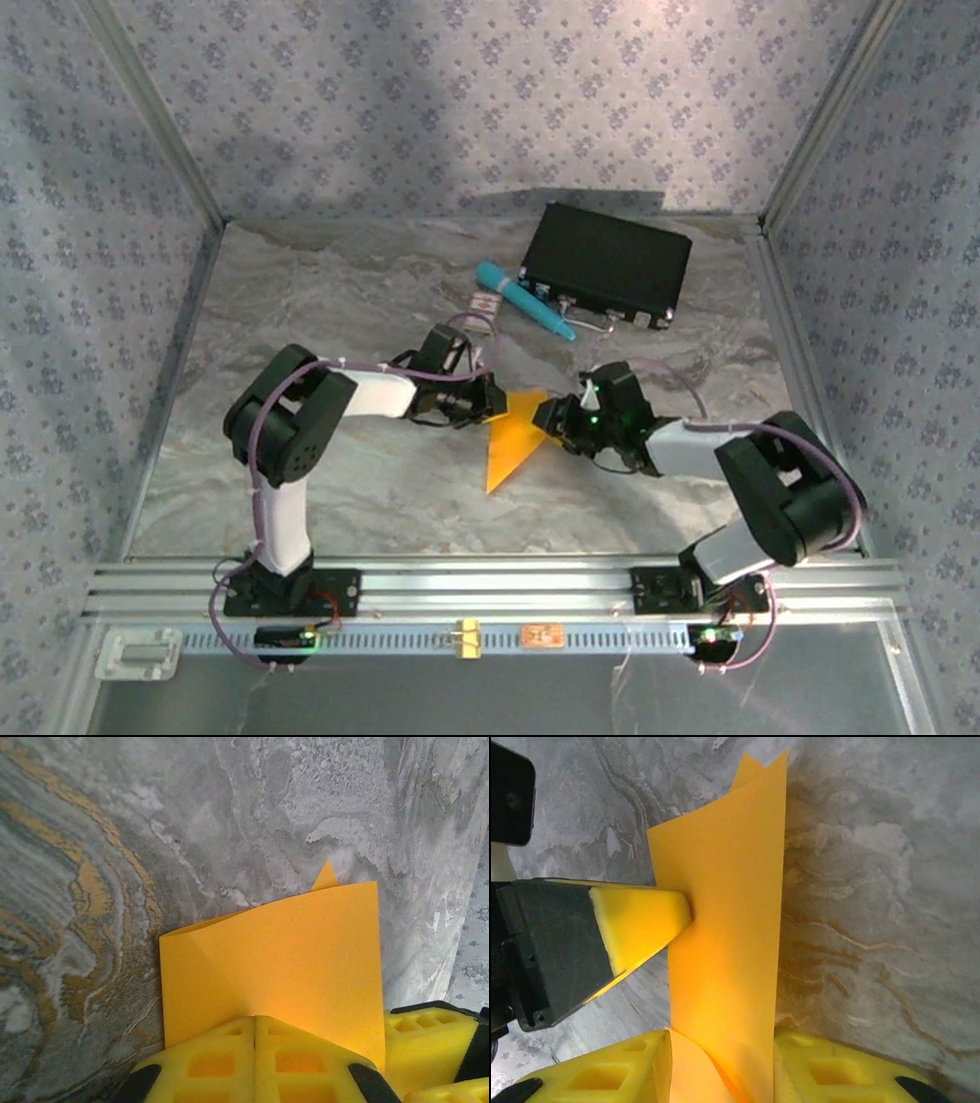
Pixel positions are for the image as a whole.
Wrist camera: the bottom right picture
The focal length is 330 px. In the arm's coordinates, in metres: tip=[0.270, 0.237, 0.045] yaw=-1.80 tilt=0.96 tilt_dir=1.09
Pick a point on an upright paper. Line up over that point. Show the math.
Upright paper: pixel (727, 886)
Where the gripper would land: (788, 1011)
Gap right in the image ~ -0.028 m
Gap up in the image ~ 0.040 m
Image right, in the arm's axes = (cos(yaw), sin(yaw)) = (cos(-1.80), sin(-1.80)) = (-0.227, -0.974)
Image up, in the arm's axes = (-sin(yaw), cos(yaw)) = (0.974, -0.227)
Move = gap right * image right + gap up * image up = -0.028 * (-0.227, -0.974) + 0.040 * (0.974, -0.227) = (0.045, 0.018) m
Target = tip + move = (0.270, 0.237) + (0.045, 0.018) = (0.315, 0.255) m
Distance to move = sqrt(0.045**2 + 0.018**2) = 0.048 m
Already lined up (within 0.02 m)? 0.048 >= 0.02, so no
